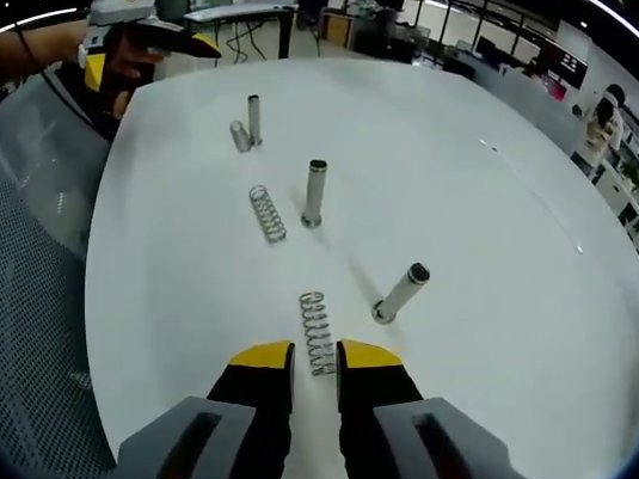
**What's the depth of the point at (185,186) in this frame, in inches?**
8.4 in.

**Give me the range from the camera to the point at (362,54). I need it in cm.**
386.9 cm.

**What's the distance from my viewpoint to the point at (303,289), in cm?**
16.7 cm.

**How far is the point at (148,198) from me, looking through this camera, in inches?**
7.9 in.

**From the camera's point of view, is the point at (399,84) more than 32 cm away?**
Yes.

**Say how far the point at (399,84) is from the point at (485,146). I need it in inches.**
10.7 in.

